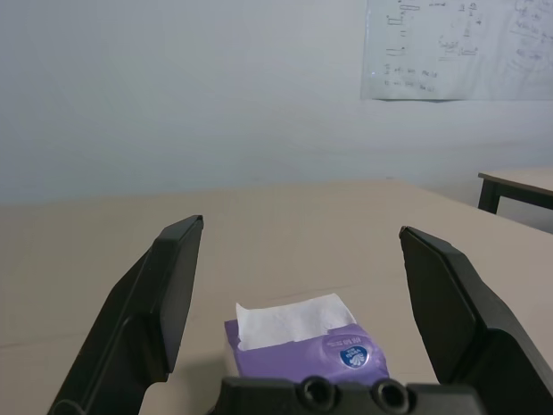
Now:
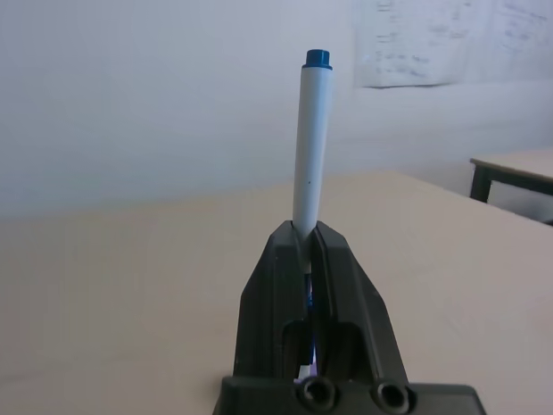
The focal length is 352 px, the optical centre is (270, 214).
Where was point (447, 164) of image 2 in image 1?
[455, 182]
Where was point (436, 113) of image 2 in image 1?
[445, 129]
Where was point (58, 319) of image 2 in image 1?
[35, 298]
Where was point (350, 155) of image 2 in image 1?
[356, 166]
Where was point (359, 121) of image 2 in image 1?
[366, 133]
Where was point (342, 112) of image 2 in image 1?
[349, 123]
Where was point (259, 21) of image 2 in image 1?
[268, 28]
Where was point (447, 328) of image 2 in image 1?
hidden
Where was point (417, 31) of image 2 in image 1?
[427, 46]
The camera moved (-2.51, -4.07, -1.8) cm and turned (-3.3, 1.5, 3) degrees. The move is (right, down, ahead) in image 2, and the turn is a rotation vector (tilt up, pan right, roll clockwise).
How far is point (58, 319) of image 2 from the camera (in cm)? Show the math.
In image 1: (35, 298)
Lens distortion: small
With the camera's turn undone = (35, 298) rotated by (3.3, -1.5, -3) degrees = (29, 291)
Shift in x = 29 - 58 = -29 px
Pixels from centre = 29 - 270 = -241 px
Depth = (focal length * move right - pixels from centre * move ahead) / shift = (352 * (-2.51) - (-241) * (-1.8)) / (-29) = (-883.52 - 433.8) / (-29) = -1317.32 / (-29) = 45.4 cm
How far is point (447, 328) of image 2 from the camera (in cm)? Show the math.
In image 1: hidden, so can't triangulate
Estimated depth ~ 42.3 cm
